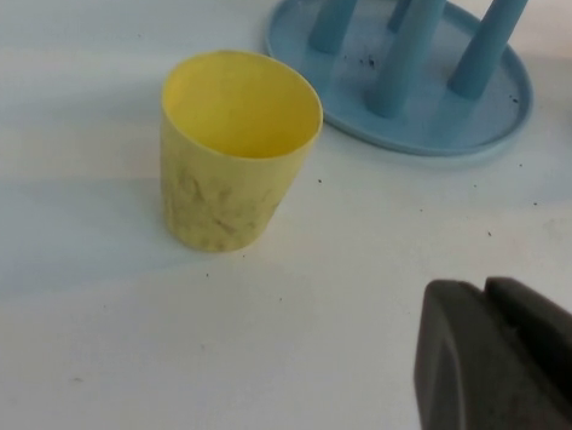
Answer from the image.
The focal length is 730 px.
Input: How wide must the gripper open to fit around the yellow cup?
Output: About 0.074 meters across.
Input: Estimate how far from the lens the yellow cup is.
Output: Estimated at 0.405 meters.
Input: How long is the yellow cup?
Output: It measures roughly 0.105 meters.
